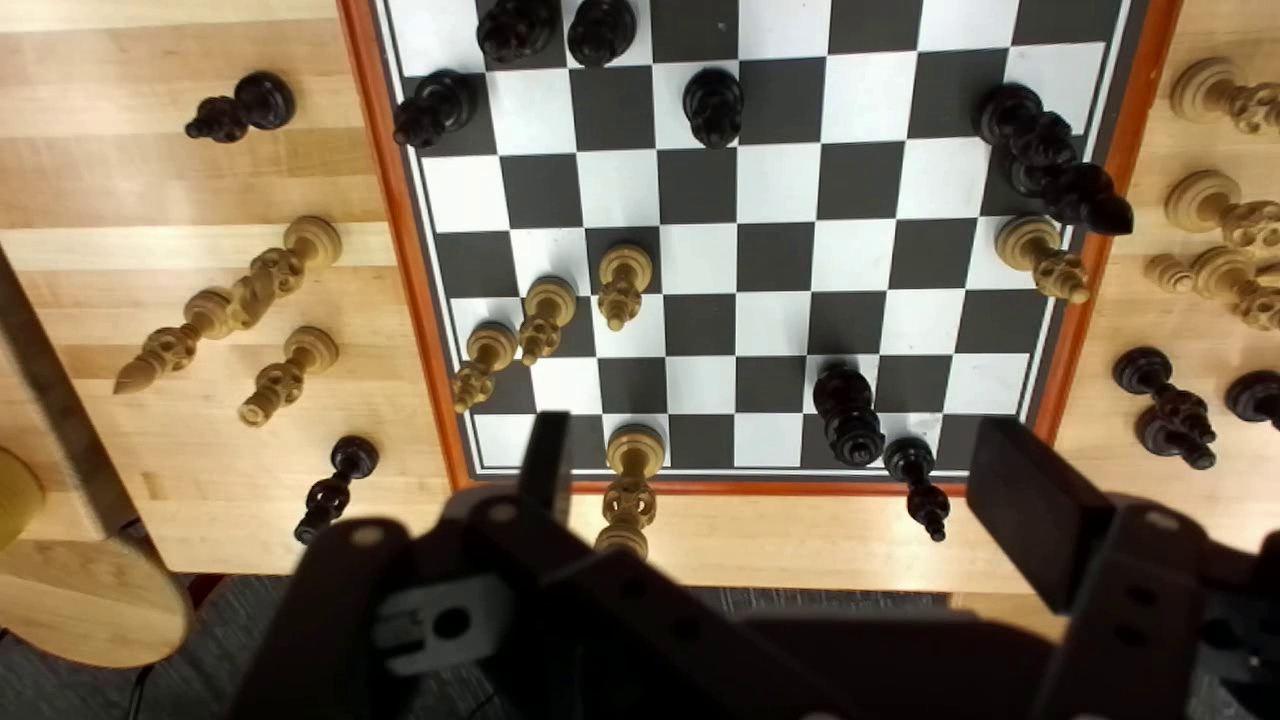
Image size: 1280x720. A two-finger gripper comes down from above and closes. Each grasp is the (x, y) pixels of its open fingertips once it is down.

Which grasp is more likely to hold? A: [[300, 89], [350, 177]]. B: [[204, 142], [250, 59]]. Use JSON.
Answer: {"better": "B", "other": "misses"}

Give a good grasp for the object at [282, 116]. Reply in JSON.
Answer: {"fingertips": [[216, 67], [269, 153]]}

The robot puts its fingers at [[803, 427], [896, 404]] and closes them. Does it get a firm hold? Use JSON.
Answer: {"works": true}

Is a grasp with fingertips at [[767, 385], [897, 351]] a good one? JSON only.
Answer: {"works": false, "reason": "misses"}

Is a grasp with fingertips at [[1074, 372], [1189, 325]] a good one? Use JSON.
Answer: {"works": false, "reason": "misses"}

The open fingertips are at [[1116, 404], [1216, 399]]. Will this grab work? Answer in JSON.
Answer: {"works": true}

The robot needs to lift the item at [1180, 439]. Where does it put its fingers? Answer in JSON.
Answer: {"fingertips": [[1116, 422], [1230, 383]]}

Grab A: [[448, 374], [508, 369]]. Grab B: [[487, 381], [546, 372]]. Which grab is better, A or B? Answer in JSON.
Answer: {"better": "A", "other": "finger_hits_object"}

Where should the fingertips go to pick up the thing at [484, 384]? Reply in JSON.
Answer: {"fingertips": [[429, 378], [529, 370]]}

